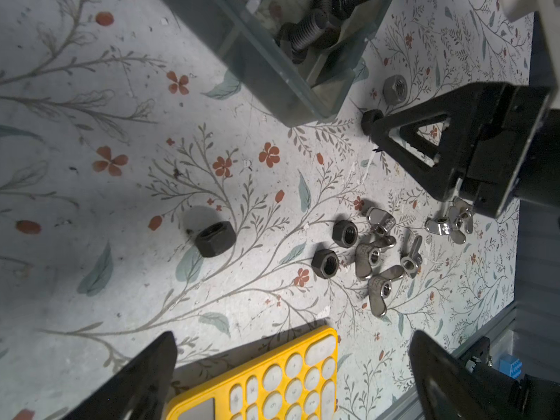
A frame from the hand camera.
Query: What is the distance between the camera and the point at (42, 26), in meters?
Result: 0.11 m
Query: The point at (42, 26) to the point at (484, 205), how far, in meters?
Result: 0.24 m
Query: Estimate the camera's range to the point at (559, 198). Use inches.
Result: 5 in
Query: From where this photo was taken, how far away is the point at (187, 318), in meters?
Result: 0.15 m
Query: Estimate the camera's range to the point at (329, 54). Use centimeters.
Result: 17 cm
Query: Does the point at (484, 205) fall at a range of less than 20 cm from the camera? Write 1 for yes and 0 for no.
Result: 1
